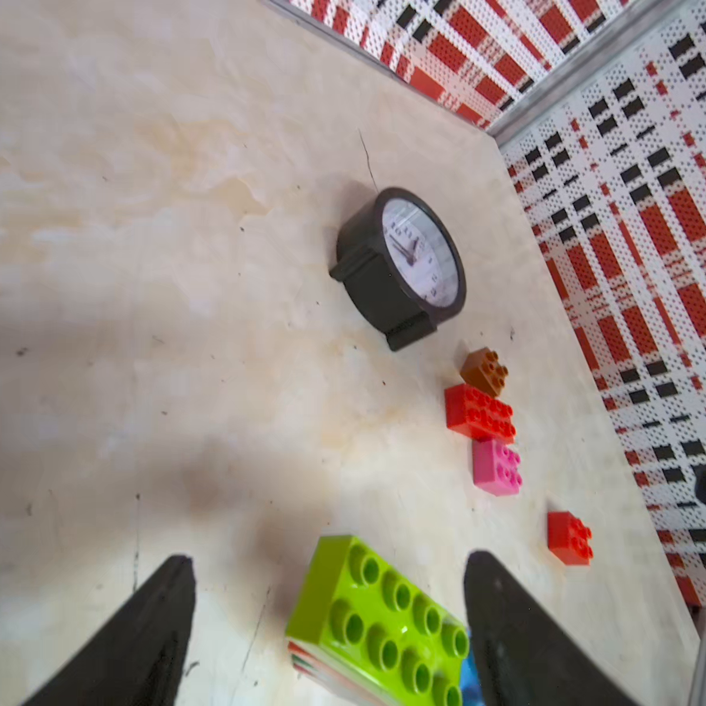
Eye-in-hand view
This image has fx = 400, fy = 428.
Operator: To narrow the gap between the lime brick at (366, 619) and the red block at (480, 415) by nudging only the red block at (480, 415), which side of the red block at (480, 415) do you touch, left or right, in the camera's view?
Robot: Right.
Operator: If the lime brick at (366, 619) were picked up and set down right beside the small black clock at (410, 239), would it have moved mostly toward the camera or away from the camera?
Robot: Away from the camera.
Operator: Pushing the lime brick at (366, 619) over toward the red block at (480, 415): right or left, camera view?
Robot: Right.
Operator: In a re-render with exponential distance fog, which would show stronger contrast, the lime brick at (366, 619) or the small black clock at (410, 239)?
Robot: The lime brick.
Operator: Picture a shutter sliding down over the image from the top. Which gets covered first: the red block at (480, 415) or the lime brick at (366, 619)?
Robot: The red block.
